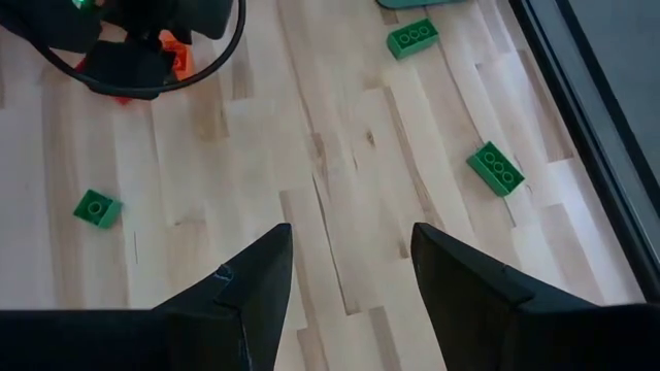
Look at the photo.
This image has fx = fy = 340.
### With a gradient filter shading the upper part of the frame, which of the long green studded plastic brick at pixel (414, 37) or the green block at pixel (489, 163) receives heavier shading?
the long green studded plastic brick

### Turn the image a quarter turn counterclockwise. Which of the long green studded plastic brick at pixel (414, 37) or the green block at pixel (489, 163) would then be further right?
the green block

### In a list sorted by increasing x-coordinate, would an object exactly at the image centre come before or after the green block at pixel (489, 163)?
before

